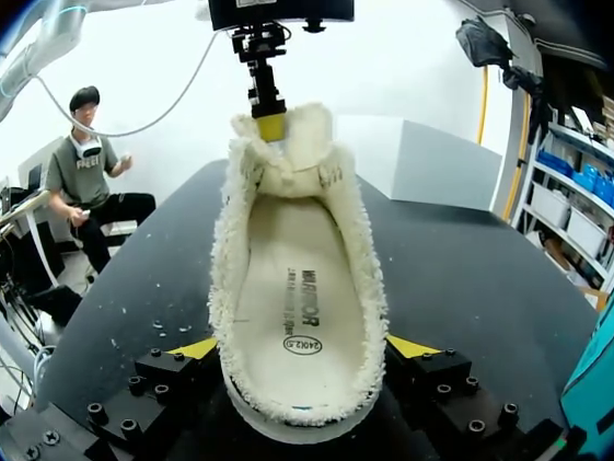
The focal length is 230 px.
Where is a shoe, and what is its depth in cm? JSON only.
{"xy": [298, 304], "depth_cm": 11.9}
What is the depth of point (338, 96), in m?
1.206
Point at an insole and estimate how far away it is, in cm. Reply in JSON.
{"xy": [298, 330], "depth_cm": 10.6}
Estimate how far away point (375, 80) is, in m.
1.134
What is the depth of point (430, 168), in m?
0.343
